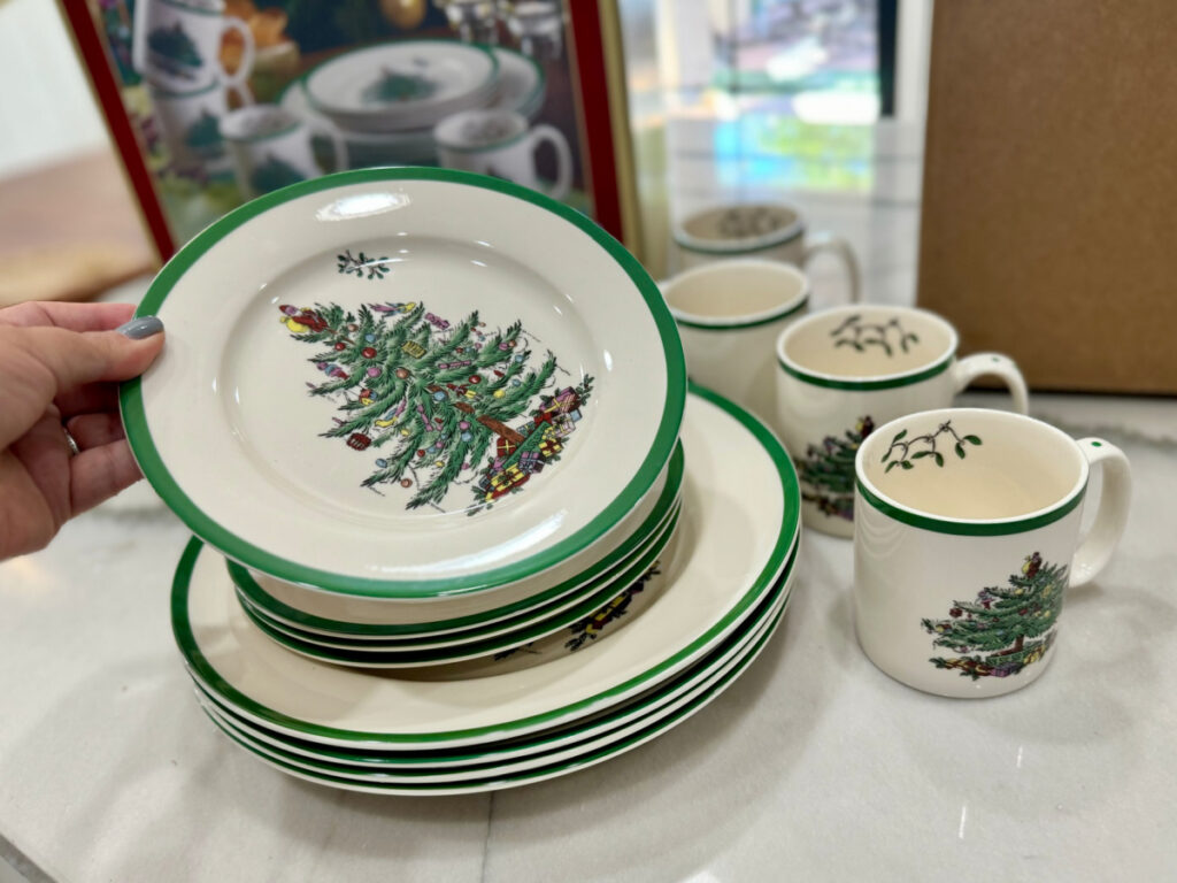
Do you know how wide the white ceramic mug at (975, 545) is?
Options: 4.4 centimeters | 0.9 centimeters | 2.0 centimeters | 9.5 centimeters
9.5 centimeters
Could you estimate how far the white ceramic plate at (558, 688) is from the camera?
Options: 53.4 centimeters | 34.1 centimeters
53.4 centimeters
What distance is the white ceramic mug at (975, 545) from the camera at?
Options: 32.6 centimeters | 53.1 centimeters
53.1 centimeters
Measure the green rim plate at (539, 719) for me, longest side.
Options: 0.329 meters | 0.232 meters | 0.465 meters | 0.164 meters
0.232 meters
